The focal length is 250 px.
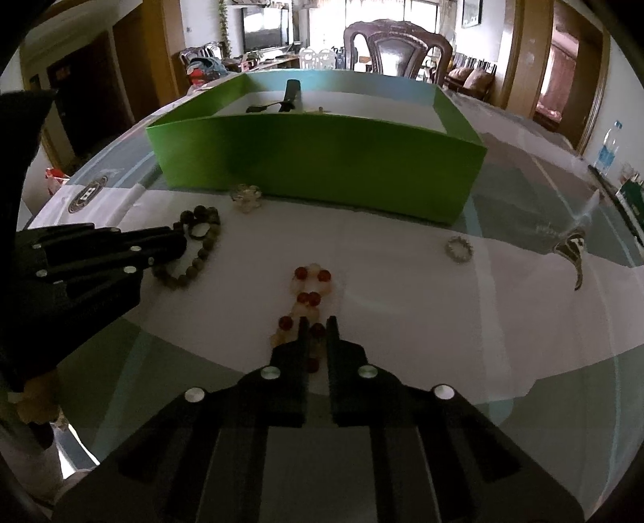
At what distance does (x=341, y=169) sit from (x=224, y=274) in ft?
0.346

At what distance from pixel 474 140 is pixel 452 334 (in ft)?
0.438

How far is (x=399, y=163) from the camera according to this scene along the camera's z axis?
0.480ft

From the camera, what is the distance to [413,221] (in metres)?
0.180

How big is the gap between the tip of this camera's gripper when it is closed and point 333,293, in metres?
0.025

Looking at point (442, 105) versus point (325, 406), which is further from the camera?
point (442, 105)

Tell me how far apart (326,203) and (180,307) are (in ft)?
0.432

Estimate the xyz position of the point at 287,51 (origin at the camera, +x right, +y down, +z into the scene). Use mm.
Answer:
(-623, -4176, 3587)

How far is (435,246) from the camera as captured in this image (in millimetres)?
165

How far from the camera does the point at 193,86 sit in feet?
7.028

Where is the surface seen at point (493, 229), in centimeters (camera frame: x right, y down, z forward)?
(15.4, -2.8, 17.6)

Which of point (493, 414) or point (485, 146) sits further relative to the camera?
point (485, 146)

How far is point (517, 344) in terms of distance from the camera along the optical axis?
0.115 m

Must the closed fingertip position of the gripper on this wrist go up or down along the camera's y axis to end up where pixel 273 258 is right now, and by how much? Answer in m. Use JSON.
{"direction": "up", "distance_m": 0.038}

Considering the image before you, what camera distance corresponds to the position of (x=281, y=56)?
11.154ft

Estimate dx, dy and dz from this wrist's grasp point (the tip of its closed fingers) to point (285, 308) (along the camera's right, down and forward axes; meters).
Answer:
(-0.020, -0.009, 0.009)

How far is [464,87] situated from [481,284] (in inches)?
106.60

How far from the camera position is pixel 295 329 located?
127 mm

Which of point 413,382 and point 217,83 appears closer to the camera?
point 413,382

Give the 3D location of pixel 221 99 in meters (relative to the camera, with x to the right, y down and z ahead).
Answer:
(-0.124, -0.209, 0.252)

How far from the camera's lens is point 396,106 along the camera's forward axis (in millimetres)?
262

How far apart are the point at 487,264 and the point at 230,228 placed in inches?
7.74

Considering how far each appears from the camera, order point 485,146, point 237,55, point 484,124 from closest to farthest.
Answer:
point 485,146
point 484,124
point 237,55

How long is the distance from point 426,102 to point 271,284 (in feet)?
0.998

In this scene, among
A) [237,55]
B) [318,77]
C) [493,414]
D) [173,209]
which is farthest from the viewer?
[237,55]

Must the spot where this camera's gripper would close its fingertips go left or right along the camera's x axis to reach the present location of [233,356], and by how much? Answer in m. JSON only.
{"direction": "left", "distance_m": 0.047}

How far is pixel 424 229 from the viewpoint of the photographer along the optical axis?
0.175 m
